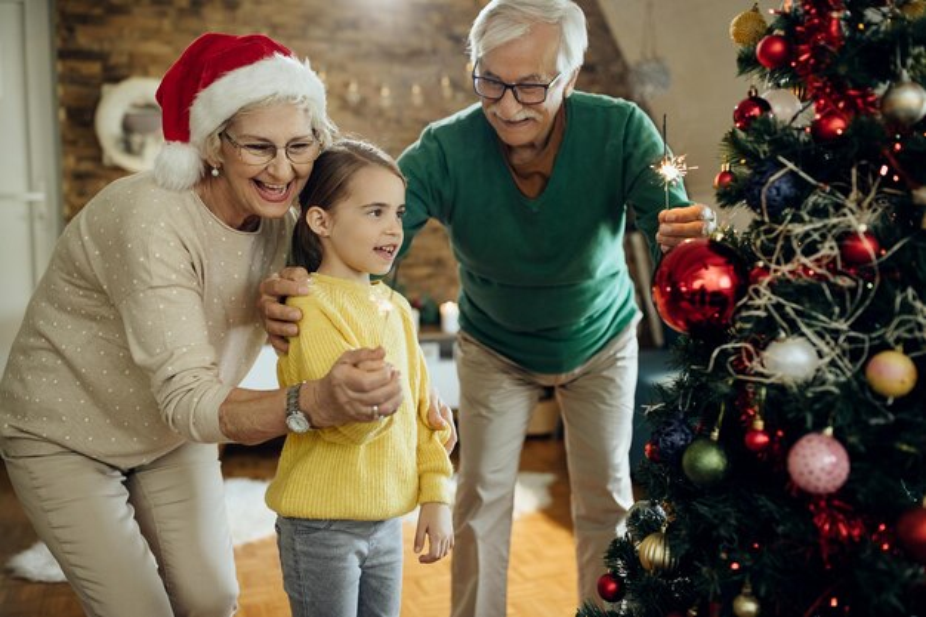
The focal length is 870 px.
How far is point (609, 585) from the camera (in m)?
1.42
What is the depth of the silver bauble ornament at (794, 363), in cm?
107.5
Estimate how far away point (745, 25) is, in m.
1.29
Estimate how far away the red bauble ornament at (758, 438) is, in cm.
111.8
